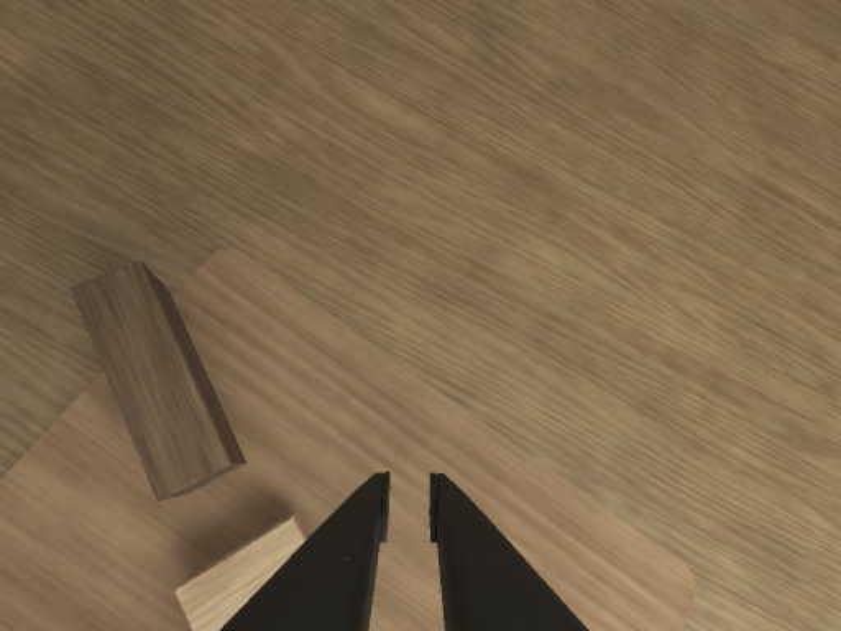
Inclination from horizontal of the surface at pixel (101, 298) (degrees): 0°
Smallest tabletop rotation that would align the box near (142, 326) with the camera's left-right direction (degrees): 61°
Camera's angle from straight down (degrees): 19°
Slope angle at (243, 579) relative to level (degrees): 0°
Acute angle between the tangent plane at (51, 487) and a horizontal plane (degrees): 0°
